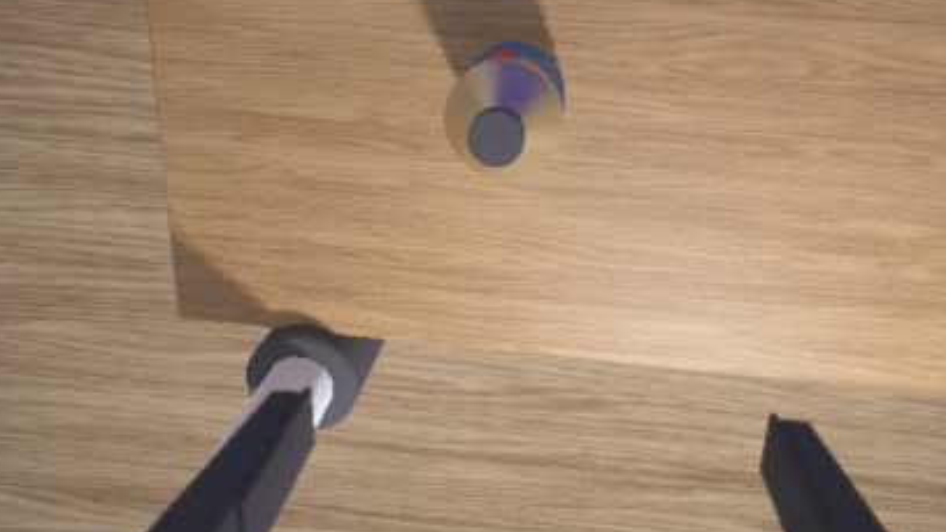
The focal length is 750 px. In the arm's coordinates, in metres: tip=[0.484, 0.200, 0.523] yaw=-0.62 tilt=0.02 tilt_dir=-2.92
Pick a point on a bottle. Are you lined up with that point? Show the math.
Bottle: at (507, 110)
Spot straight below the gripper: (568, 48)
Offset right in the image: about -0.030 m
Offset up in the image: about -0.016 m
Image right, in the arm's axes = (cos(yaw), sin(yaw)) = (cos(-0.62), sin(-0.62)) = (0.814, -0.581)
Image up, in the arm's axes = (-sin(yaw), cos(yaw)) = (0.581, 0.814)
Move = offset right * image right + offset up * image up = -0.030 * (0.814, -0.581) + (-0.016) * (0.581, 0.814) = (-0.034, 0.004) m
Goal = tip + move = (0.484, 0.200) + (-0.034, 0.004) = (0.450, 0.204) m
Distance to move = sqrt((-0.034)^2 + 0.004^2) = 0.034 m
Lined up (within 0.02 m)? 0.034 >= 0.02, so no
